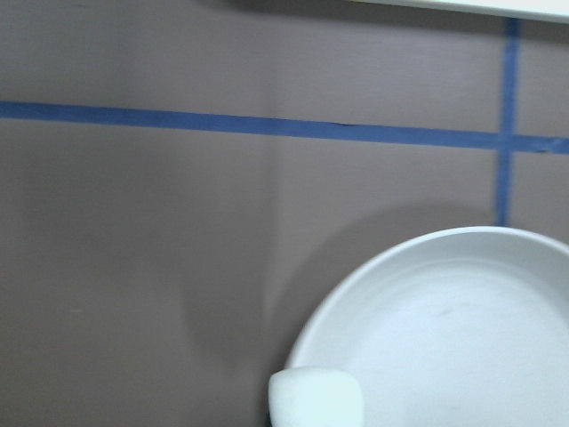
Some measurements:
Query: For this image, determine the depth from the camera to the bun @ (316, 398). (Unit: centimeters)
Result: Close to 14.1 cm.
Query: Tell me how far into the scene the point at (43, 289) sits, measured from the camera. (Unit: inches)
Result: Close to 8.8 in.
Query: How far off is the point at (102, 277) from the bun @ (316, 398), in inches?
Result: It's about 5.6 in.
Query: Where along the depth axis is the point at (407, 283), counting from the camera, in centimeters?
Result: Close to 23.1 cm.
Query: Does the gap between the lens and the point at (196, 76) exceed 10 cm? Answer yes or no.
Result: yes
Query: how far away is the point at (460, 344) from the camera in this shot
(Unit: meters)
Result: It's about 0.233 m away.
